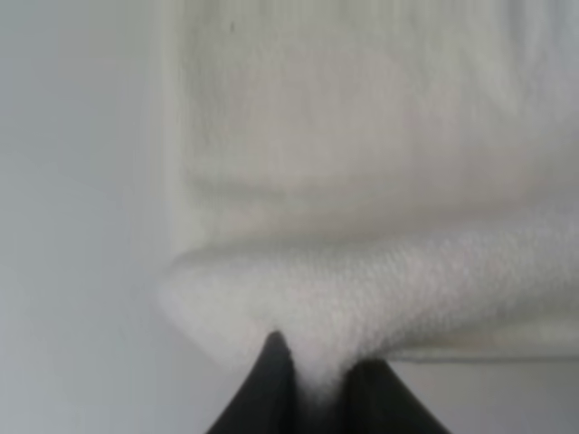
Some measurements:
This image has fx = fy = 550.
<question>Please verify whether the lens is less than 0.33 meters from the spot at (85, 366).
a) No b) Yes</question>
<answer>b</answer>
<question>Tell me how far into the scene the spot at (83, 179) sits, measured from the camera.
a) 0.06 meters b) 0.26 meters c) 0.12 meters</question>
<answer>b</answer>
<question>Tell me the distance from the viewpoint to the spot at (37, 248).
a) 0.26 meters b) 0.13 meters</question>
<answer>a</answer>
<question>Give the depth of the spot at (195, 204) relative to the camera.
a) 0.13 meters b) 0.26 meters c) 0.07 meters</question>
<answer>b</answer>
